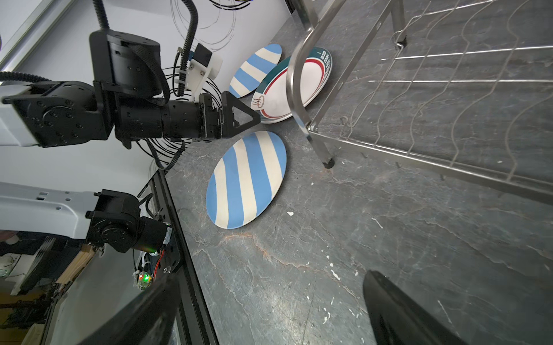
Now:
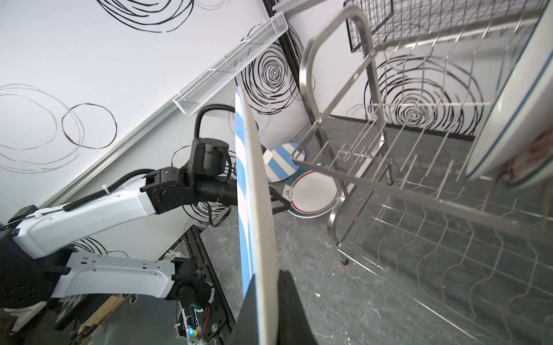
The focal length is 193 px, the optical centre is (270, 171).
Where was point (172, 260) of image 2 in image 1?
[97, 193]
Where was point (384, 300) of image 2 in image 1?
[389, 202]
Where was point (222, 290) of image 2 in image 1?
[181, 229]
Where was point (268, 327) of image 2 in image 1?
moved
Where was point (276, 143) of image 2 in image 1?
[248, 52]
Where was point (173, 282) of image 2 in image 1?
[89, 221]
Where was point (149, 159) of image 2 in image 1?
[70, 80]
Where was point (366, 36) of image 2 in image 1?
out of view
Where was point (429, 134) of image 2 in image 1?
out of view
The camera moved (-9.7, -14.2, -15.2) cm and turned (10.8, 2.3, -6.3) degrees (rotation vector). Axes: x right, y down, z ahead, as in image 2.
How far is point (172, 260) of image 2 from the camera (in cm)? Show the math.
Match in image 1: (97, 193)
Lens distortion: small
Without the rotation = (97, 193) rotated by (-10.8, -2.3, 6.3) degrees = (73, 211)
Disparity in x = 73 - 172 = -99 px
Pixels from centre = 73 - 270 = -197 px
Depth = (focal length * move right - pixels from centre * move ahead) / disparity = (193 * (-9.7) - (-197) * (-15.2)) / (-99) = (-1872.1 - 2994.4) / (-99) = -4866.5 / (-99) = 49.2 cm
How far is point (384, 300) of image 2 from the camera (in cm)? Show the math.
Match in image 1: (389, 202)
Lens distortion: small, but non-square pixels can throw off triangulation
Depth by eye ≈ 36.8 cm
